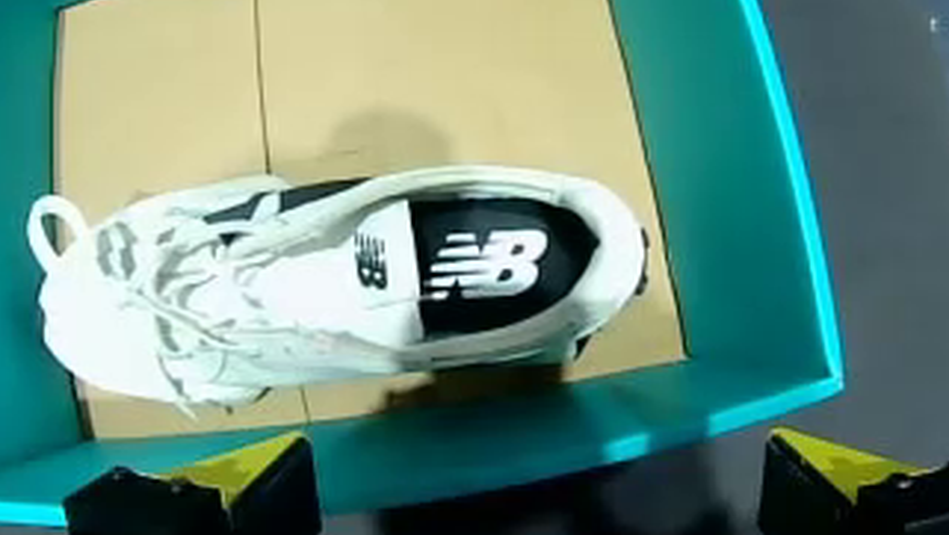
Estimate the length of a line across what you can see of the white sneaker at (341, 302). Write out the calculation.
Actual span ≈ 7.3 cm
Edges: (331, 186), (348, 377)
Span in the image = √((348 - 331)² + (377 - 186)²) = 192 px
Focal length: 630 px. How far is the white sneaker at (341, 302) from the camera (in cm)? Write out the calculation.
Depth = focal length · actual span / span in the image = 630 · 7.3 / 192 = 24.0 cm
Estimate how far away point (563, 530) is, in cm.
31.9
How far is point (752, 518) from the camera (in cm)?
33.6
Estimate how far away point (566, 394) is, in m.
0.295
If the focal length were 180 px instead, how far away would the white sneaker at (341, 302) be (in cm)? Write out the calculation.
Depth = focal length · actual span / span in the image = 180 · 7.3 / 192 = 6.8 cm
